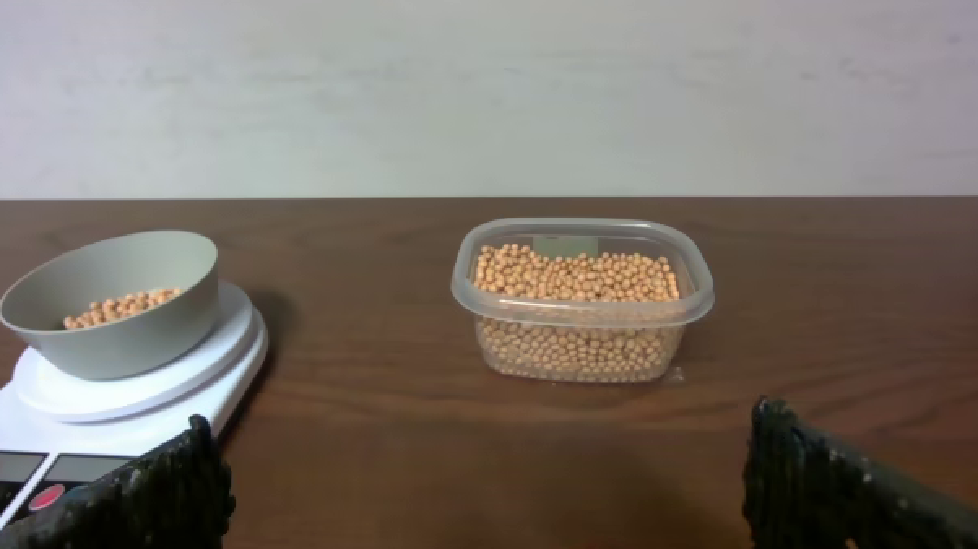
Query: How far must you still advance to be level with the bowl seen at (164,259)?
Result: Along the tool axis, the bowl seen at (164,259) sits beyond the tool tip by 0.27 metres.
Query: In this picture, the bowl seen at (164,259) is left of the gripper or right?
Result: Compared with the jaws, the bowl seen at (164,259) is off to the left.
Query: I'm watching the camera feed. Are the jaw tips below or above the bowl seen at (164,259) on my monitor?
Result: The jaw tips appear below the bowl seen at (164,259) in the photo.
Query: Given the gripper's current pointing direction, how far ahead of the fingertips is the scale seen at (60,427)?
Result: Measured along the approach axis, the fingertips are short of the scale seen at (60,427) by 0.16 metres.
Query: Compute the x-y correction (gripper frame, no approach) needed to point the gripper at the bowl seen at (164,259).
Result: The in-plane displacement from the gripper axis to the bowl seen at (164,259) amounts to 0.22 metres to the left and 0.07 metres down.
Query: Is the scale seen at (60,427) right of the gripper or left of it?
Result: To bring the tool in line with the scale seen at (60,427), nudge it left.
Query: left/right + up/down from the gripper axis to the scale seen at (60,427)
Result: Aligning the claw with the scale seen at (60,427) in gripper coordinates takes 0.24 metres to the left and 0.13 metres down.
